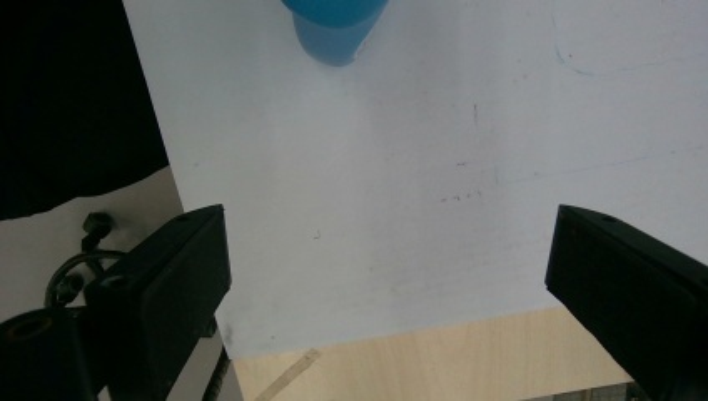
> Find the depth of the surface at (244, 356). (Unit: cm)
32.8 centimetres
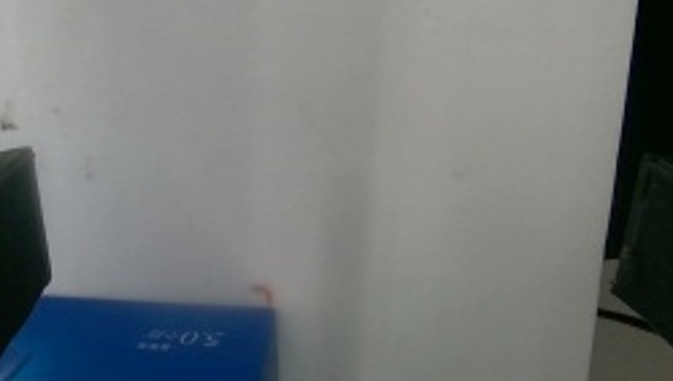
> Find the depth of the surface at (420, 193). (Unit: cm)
25.3 centimetres
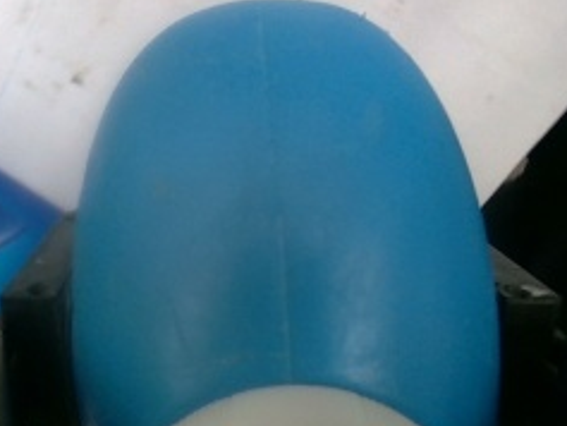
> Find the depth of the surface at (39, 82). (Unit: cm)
31.5 centimetres
